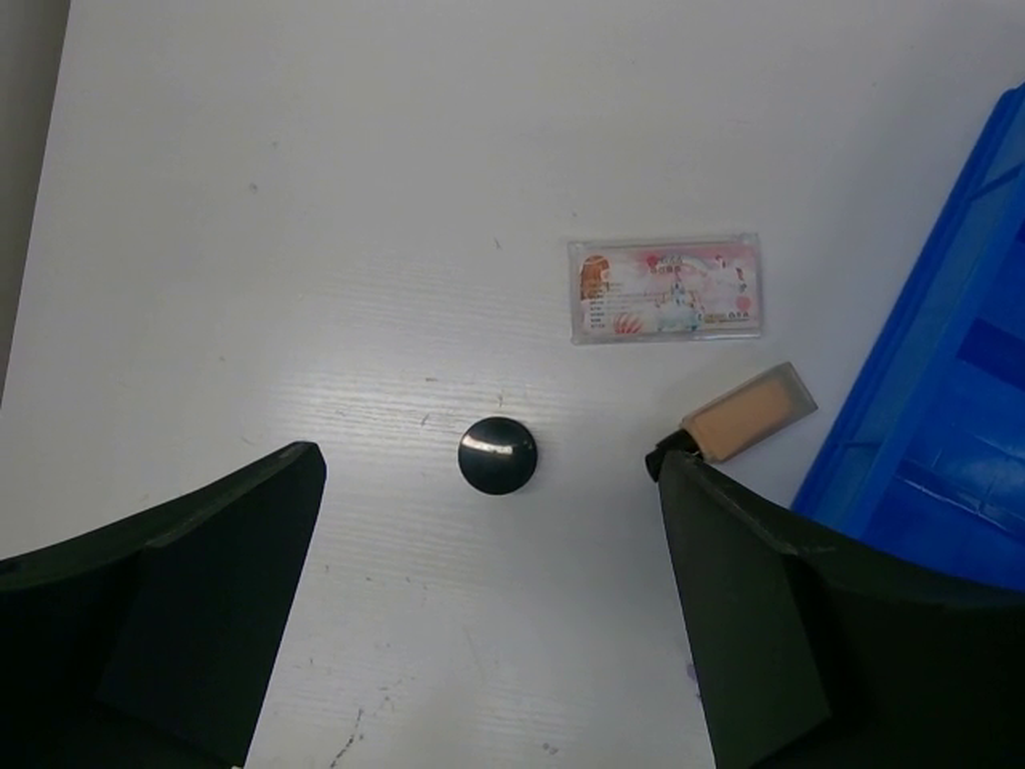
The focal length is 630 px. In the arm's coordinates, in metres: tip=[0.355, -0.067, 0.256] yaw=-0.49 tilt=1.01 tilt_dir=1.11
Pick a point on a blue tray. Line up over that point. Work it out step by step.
Blue tray: at (916, 473)
Where the gripper would land: (520, 468)
Gap right in the picture: about 0.234 m
Gap up in the picture: about -0.001 m
Picture right, in the arm's axes = (cos(yaw), sin(yaw)) = (cos(-0.49), sin(-0.49)) = (0.882, -0.471)
Picture up, in the arm's axes = (-sin(yaw), cos(yaw)) = (0.471, 0.882)
Move = gap right * picture right + gap up * picture up = 0.234 * (0.882, -0.471) + (-0.001) * (0.471, 0.882) = (0.206, -0.111) m
New position = tip + move = (0.355, -0.067) + (0.206, -0.111) = (0.561, -0.178) m
Distance to move = sqrt(0.206^2 + (-0.111)^2) = 0.234 m
Lined up to begin with (within 0.02 m)? 0.234 >= 0.02, so no
